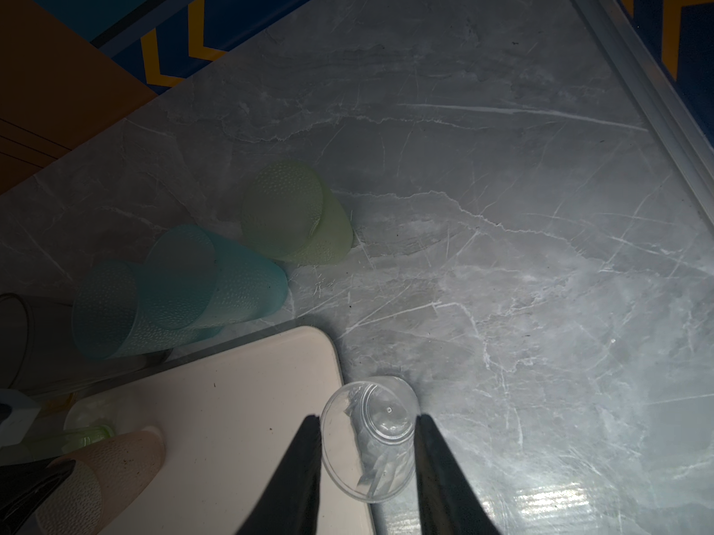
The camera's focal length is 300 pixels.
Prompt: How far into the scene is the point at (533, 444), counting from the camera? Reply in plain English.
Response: 24.4 cm from the camera.

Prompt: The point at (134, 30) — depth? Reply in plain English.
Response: 41.1 cm, roughly.

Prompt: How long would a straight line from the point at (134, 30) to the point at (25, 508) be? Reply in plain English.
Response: Around 50.9 cm, point to point.

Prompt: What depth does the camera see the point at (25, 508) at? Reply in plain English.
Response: It's about 27.7 cm away.

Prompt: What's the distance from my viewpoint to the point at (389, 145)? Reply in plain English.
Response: Looks like 32.7 cm.

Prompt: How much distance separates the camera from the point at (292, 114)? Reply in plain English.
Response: Somewhere near 37.8 cm.

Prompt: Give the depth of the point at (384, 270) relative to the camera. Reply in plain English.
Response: Around 30.8 cm.

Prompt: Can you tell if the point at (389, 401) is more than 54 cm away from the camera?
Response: no

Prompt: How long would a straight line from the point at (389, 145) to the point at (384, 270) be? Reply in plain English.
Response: About 13.0 cm, straight-line.

